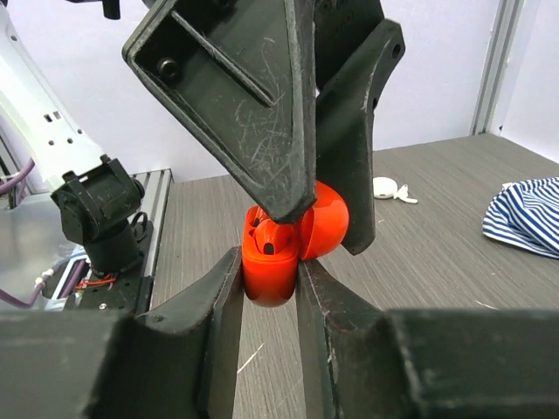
From the camera's viewpoint, is point (558, 271) closer in than point (103, 122)? Reply YES or NO.
YES
From the camera's viewpoint, is point (348, 50) closer in than point (103, 282)? Reply YES or NO.
YES
From the camera's viewpoint, is point (211, 223) closer in than point (236, 392)? Reply YES or NO.
NO
From the camera, how far is point (543, 257)?
0.418m
